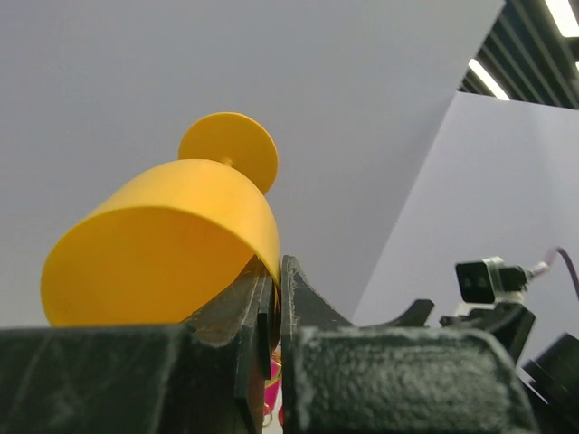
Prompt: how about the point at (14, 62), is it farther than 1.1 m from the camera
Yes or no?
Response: No.

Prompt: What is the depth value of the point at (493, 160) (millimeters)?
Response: ~919 mm.

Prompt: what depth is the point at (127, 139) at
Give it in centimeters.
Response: ~60.4 cm.

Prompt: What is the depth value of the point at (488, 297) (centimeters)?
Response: ~32.4 cm.

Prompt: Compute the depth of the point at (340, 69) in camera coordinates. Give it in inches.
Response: ~30.2 in.

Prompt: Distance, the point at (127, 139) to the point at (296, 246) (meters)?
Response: ~0.466 m.

